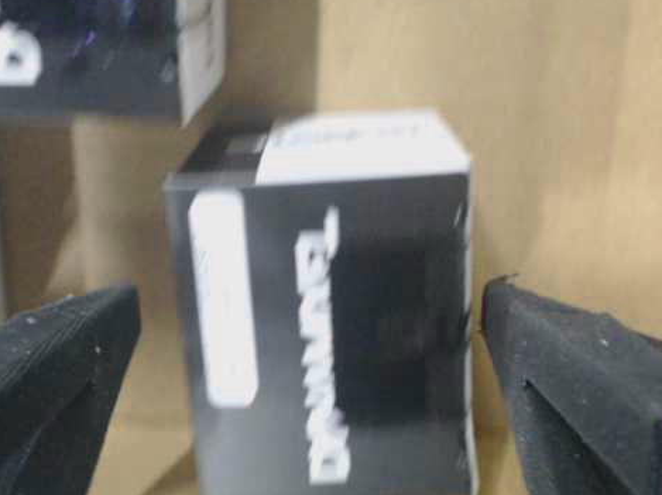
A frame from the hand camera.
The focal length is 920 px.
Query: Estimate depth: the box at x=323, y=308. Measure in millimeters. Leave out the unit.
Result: 147
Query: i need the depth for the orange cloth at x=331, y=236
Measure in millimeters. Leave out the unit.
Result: not in view
